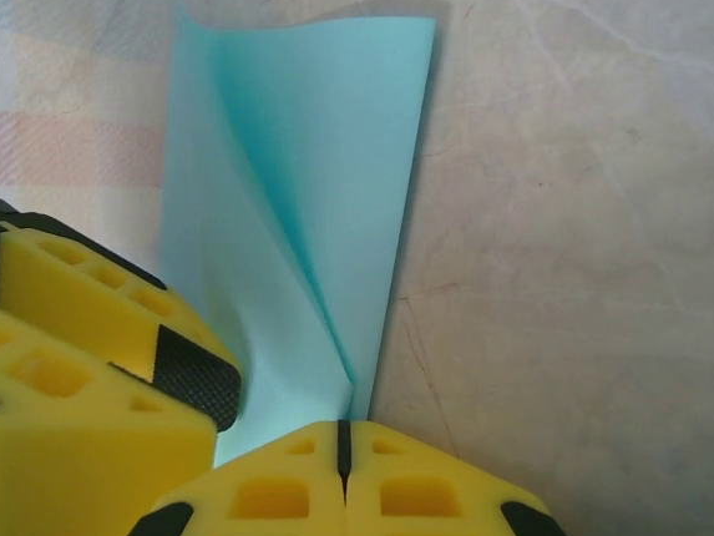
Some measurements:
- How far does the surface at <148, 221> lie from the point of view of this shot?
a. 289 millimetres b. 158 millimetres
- b. 158 millimetres
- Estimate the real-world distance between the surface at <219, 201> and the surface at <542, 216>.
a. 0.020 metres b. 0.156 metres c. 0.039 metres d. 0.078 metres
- d. 0.078 metres
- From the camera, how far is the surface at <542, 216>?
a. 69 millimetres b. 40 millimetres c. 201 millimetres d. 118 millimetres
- a. 69 millimetres
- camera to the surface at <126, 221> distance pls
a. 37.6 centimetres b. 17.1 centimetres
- b. 17.1 centimetres
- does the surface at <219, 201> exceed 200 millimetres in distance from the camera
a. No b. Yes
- a. No
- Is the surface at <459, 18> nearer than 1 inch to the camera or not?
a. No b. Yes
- a. No
